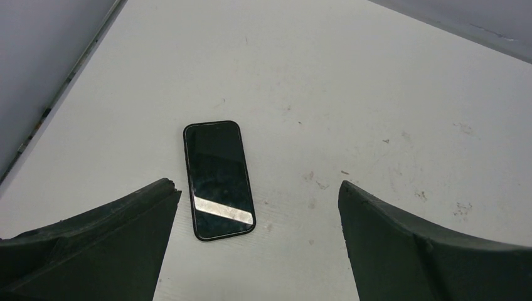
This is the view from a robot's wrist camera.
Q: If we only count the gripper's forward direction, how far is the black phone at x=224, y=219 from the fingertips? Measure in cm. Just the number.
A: 6.5
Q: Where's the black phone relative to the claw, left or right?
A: left
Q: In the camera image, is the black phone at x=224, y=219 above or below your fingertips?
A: below
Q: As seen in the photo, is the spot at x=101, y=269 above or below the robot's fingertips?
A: below
